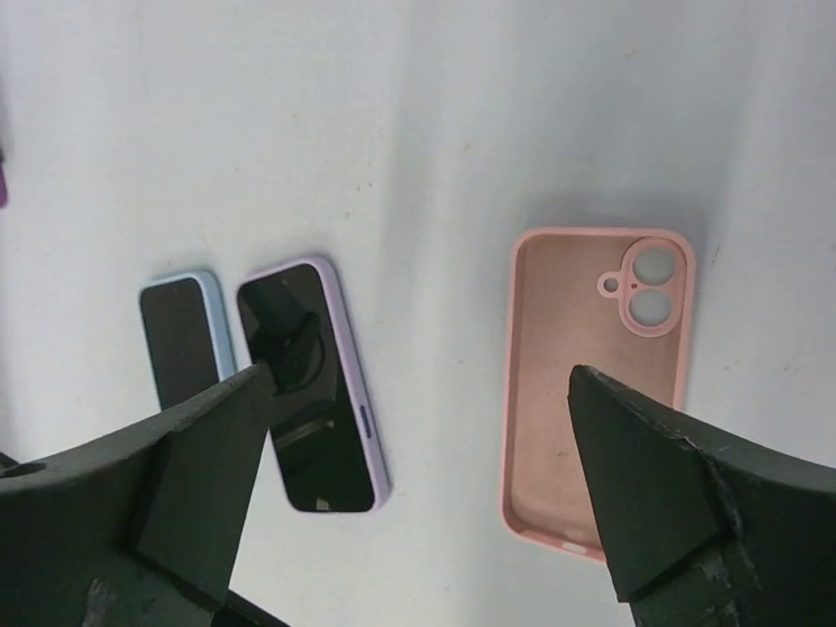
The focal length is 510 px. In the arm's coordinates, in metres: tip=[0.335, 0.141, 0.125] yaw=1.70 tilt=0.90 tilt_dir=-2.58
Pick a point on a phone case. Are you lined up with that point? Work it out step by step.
Phone case: pixel (562, 314)
Spot straight below the gripper: (527, 332)
Gap right in the image ≈ 0.016 m
Gap up in the image ≈ 0.010 m
Image right, in the arm's axes = (cos(yaw), sin(yaw)) = (cos(1.70), sin(1.70)) = (-0.129, 0.992)
Image up, in the arm's axes = (-sin(yaw), cos(yaw)) = (-0.992, -0.129)
Move = gap right × image right + gap up × image up = 0.016 × (-0.129, 0.992) + 0.010 × (-0.992, -0.129) = (-0.012, 0.015) m
Target = tip + move = (0.335, 0.141) + (-0.012, 0.015) = (0.323, 0.156) m
Distance to move = √((-0.012)² + 0.015²) = 0.019 m
Lined up (within 0.02 m)? 0.019 < 0.02, so yes
